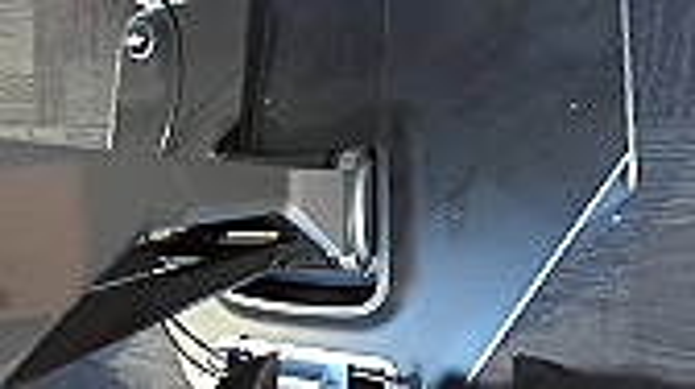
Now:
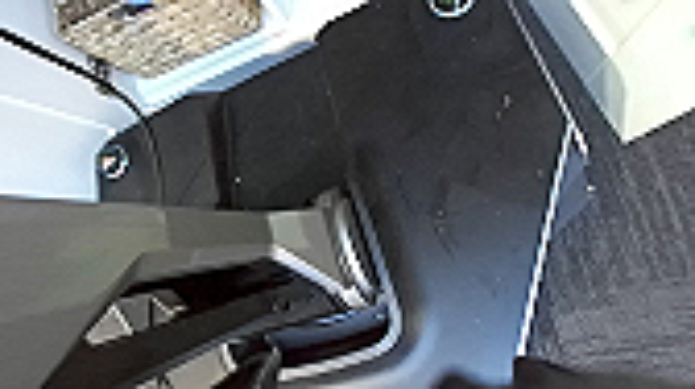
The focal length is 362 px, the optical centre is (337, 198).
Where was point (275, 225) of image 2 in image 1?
[293, 182]
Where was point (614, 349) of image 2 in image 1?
[568, 355]
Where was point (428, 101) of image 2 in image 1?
[488, 80]
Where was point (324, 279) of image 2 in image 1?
[326, 242]
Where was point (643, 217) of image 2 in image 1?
[651, 250]
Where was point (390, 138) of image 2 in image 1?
[435, 108]
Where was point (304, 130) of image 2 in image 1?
[346, 67]
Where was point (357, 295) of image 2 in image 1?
[353, 262]
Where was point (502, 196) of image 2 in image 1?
[527, 206]
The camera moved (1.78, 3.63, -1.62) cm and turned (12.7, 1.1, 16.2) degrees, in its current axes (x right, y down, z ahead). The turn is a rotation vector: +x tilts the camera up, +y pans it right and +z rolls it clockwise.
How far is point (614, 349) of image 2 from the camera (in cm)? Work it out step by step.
In image 1: (568, 355)
Lens distortion: small
With the camera's turn undone = (568, 355) rotated by (-12.7, -1.1, -16.2) degrees = (632, 376)
Shift in y = 376 - 349 = 27 px
Pixels from centre = 376 - 198 = 178 px
Depth = (focal length * move down - pixels from centre * move ahead) / shift = (362 * 3.63 - 178 * (-1.62)) / 27 = (1314.06 - (-288.36)) / 27 = 1602.42 / 27 = 59.3 cm
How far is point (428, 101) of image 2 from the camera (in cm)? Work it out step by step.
In image 1: (488, 80)
Lens distortion: small
With the camera's turn undone = (488, 80) rotated by (-12.7, -1.1, -16.2) degrees = (446, 130)
Shift in y = 130 - 101 = 29 px
Pixels from centre = 130 - 198 = -68 px
Depth = (focal length * move down - pixels from centre * move ahead) / shift = (362 * 3.63 - (-68) * (-1.62)) / 29 = (1314.06 - 110.16) / 29 = 1203.9 / 29 = 41.5 cm
